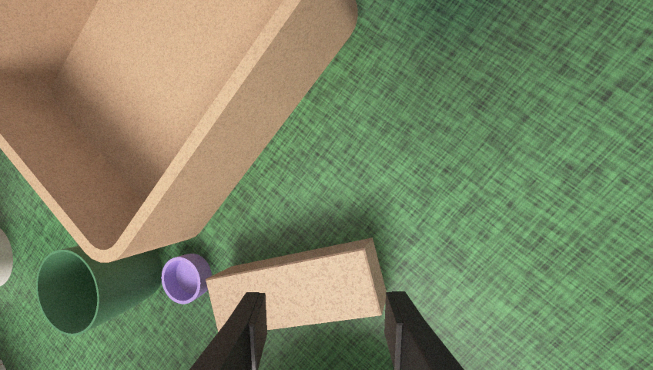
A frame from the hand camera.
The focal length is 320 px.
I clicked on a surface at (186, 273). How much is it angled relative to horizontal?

0°

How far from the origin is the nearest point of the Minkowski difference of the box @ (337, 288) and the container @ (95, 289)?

54 millimeters

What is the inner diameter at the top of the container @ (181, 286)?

26 millimeters

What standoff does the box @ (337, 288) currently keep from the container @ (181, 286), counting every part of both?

16 millimeters

